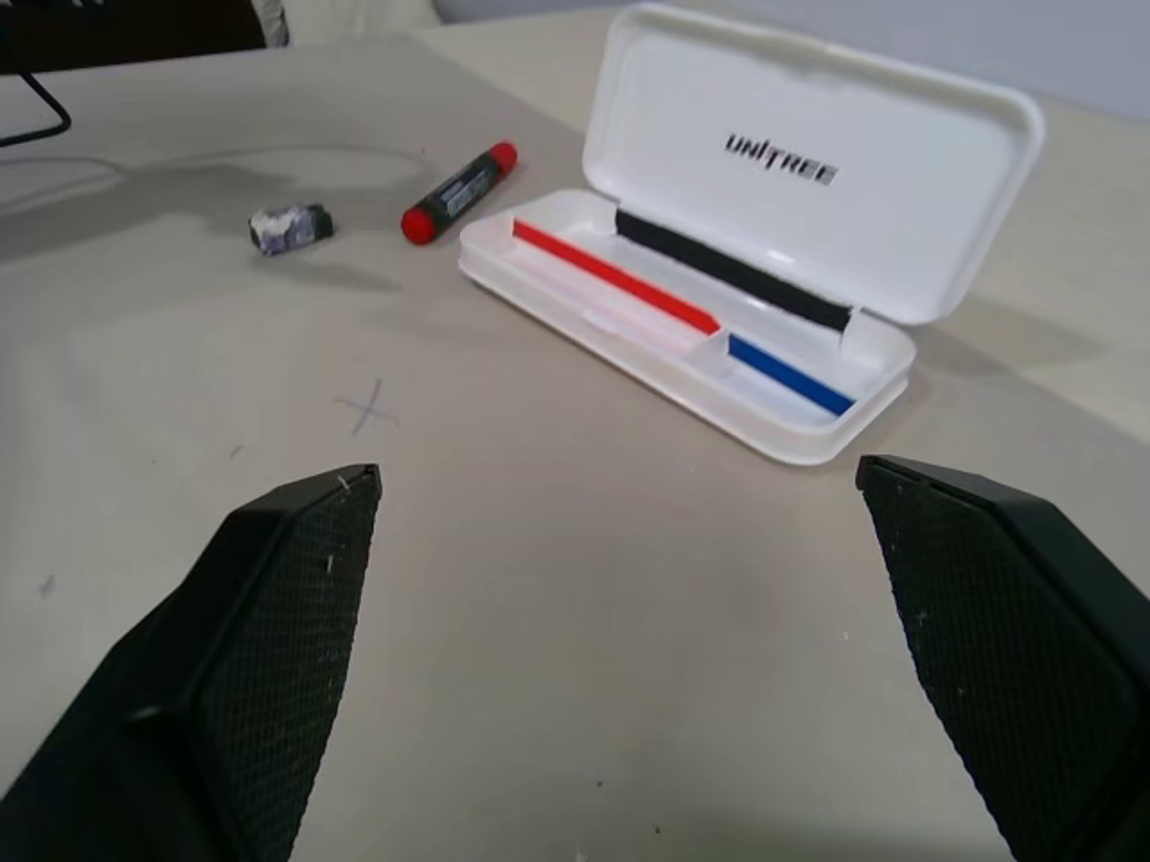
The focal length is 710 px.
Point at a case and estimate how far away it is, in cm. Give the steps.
Location: (849, 175)
Opposite edges: (643, 380), (844, 46)
Apparent size = √((844 - 643)² + (380 - 46)²) = 390 px
Real size ≈ 16.3 cm
Depth = focal length · real size / apparent size = 710 · 16.3 / 390 = 29.7 cm
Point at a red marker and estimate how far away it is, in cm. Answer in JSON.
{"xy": [464, 189], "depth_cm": 39.6}
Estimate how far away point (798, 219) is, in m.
0.321
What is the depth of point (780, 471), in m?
0.255
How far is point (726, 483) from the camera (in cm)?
25.0
